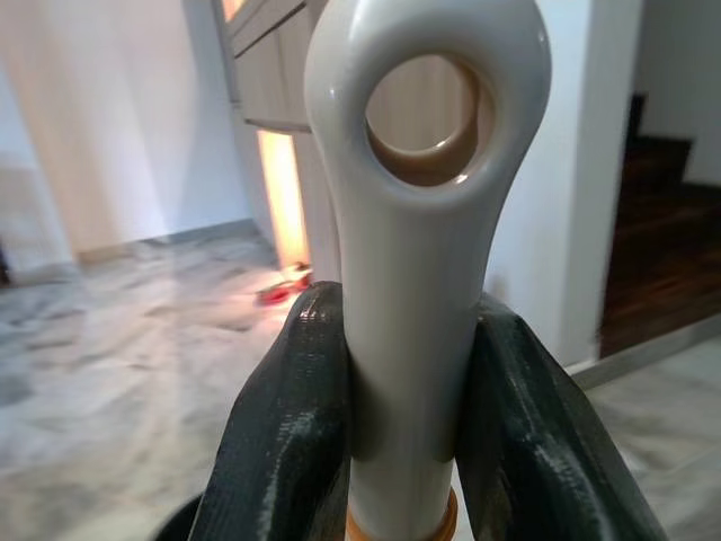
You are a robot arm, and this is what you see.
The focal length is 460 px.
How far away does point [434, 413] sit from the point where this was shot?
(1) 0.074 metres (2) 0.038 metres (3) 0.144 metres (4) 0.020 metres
(1) 0.074 metres
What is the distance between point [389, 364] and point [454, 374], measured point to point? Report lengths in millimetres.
12 millimetres
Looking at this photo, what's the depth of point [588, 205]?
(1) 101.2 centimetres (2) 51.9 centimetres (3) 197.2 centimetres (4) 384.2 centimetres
(1) 101.2 centimetres
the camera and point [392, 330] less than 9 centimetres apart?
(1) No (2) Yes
(2) Yes
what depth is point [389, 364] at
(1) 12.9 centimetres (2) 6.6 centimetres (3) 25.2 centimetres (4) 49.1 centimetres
(2) 6.6 centimetres
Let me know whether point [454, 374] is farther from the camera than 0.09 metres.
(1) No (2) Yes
(1) No
